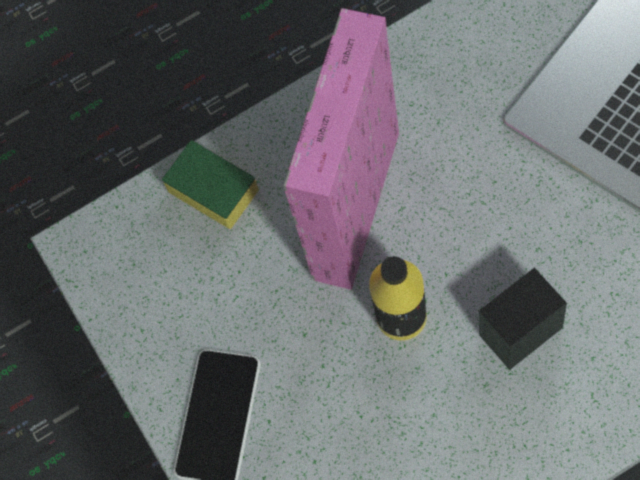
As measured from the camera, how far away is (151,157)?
2612 millimetres

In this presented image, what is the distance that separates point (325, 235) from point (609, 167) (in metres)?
0.400

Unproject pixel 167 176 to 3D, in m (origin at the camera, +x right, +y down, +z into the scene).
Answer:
(-0.192, -0.080, 1.845)

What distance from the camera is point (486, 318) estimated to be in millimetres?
1677

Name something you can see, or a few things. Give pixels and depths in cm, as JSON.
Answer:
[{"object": "box", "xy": [522, 318], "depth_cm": 167.3}, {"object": "sponge", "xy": [210, 184], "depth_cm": 183.5}]

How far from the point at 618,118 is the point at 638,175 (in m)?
0.081

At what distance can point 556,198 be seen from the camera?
1823 millimetres

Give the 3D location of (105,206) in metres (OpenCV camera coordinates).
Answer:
(-0.275, -0.043, 1.883)

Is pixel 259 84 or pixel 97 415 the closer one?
pixel 97 415

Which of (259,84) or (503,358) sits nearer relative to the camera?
(503,358)

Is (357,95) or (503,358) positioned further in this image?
(503,358)

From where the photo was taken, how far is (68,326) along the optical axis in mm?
2510

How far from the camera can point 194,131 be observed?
2.622m

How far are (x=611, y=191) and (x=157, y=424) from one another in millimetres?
624

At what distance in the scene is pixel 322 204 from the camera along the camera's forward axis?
61.47 inches

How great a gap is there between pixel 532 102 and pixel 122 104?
1015 mm

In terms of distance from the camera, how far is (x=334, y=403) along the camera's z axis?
5.764 ft

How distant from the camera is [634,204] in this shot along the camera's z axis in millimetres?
1797
